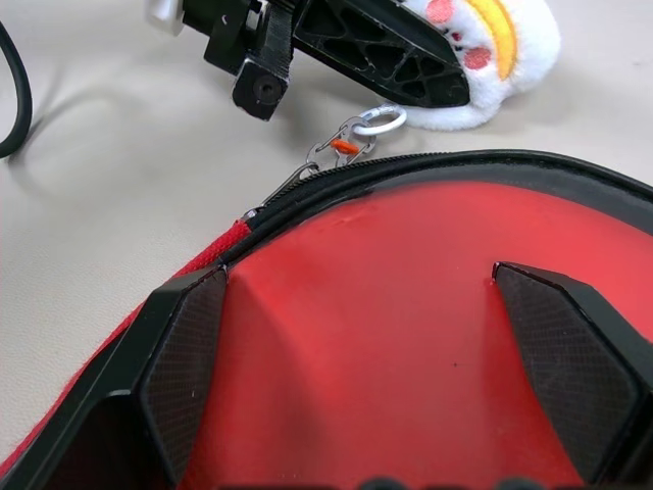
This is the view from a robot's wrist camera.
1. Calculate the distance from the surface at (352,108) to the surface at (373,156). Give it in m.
approximately 0.028 meters
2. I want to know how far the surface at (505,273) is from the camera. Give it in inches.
approximately 3.9 inches
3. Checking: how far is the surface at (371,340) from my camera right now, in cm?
approximately 9.7 centimeters
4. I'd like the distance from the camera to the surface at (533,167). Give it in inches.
approximately 5.3 inches
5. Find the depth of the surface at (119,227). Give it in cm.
approximately 13.8 centimeters
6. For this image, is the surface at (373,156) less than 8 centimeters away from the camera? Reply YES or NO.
NO
